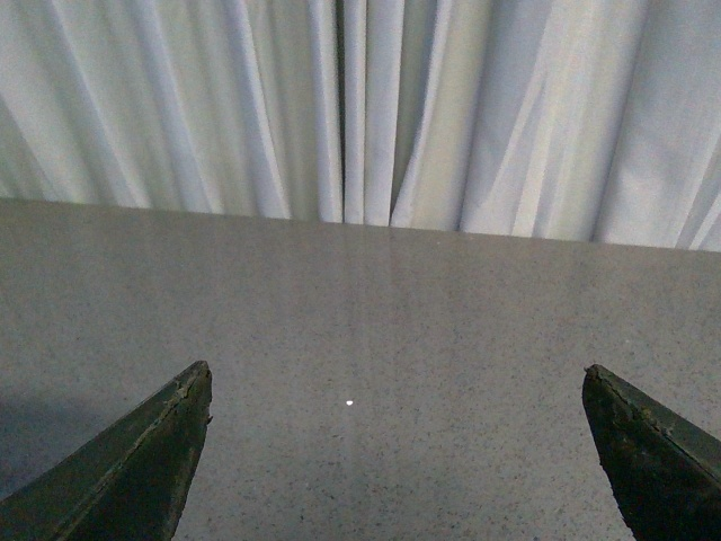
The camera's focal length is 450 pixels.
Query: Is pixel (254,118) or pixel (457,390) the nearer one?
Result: Pixel (457,390)
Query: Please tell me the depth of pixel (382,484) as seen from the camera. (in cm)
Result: 32.9 cm
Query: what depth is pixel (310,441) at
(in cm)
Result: 36.2 cm
